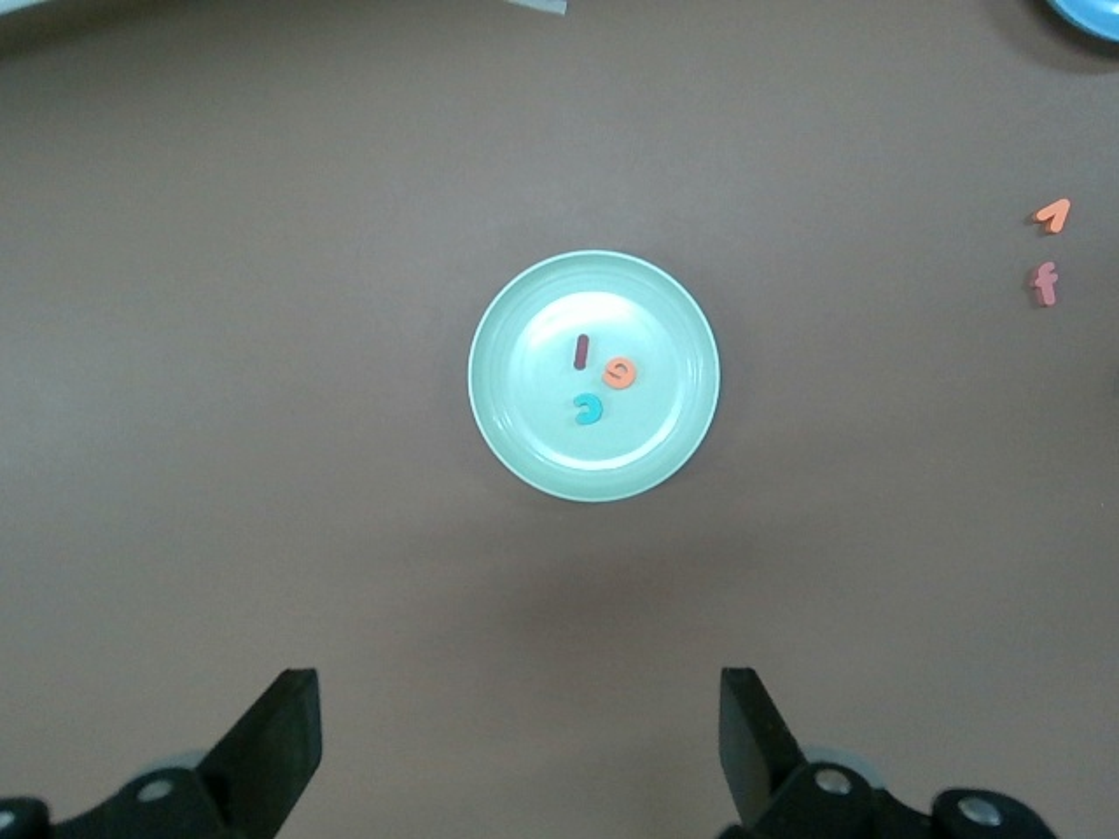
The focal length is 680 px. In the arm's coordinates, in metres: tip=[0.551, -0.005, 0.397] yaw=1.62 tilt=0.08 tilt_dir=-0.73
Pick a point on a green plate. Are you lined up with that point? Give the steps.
Green plate: at (591, 376)
Where the gripper would land: (579, 433)
Offset right in the picture ≈ 0.010 m
Offset up in the picture ≈ 0.046 m
Picture right, in the arm's axes = (cos(yaw), sin(yaw)) = (cos(1.62), sin(1.62)) = (-0.049, 0.999)
Picture up, in the arm's axes = (-sin(yaw), cos(yaw)) = (-0.999, -0.049)
Move = offset right × picture right + offset up × picture up = 0.010 × (-0.049, 0.999) + 0.046 × (-0.999, -0.049) = (-0.046, 0.008) m
Goal = tip + move = (0.551, -0.005) + (-0.046, 0.008) = (0.505, 0.003) m
Length of the move = √((-0.046)² + 0.008²) = 0.047 m
Lined up (within 0.02 m)? 0.047 ≥ 0.02, so no
